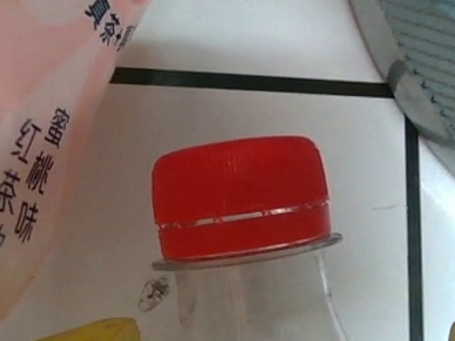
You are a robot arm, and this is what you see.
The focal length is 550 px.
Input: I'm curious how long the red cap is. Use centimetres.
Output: It's about 2.8 cm long.
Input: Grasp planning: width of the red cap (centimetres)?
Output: The red cap: about 1.7 cm.
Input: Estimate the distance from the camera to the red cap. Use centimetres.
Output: I'd say 8.1 cm.
